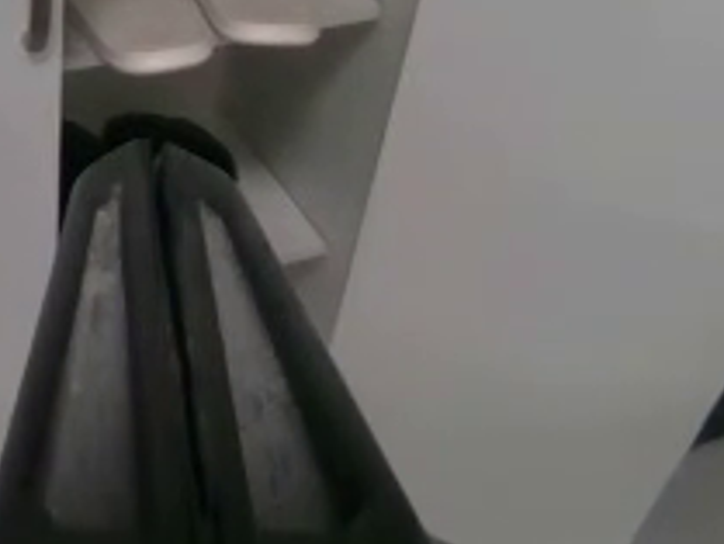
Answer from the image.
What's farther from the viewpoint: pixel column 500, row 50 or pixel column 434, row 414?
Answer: Pixel column 434, row 414
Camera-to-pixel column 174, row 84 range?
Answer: 100.5 cm
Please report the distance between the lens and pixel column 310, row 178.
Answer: 93.7 cm
